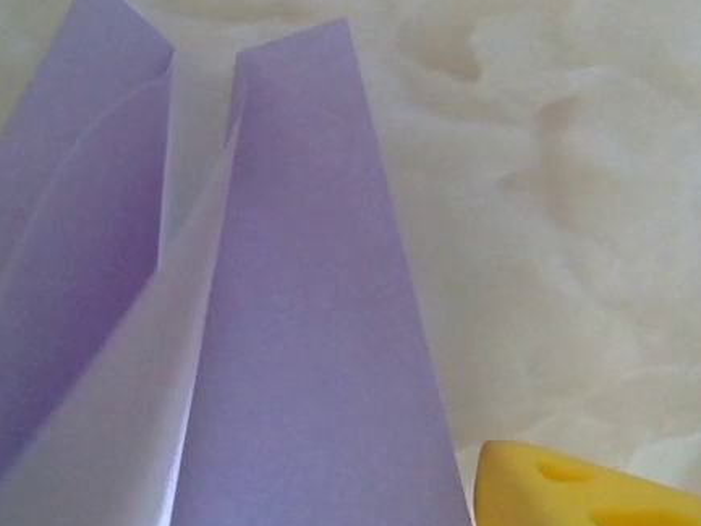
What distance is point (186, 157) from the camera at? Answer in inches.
3.6
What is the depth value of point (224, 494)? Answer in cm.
9.1
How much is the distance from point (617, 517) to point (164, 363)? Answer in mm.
60
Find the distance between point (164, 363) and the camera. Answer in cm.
8.9
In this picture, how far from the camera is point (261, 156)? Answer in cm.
9.4
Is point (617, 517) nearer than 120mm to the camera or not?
yep
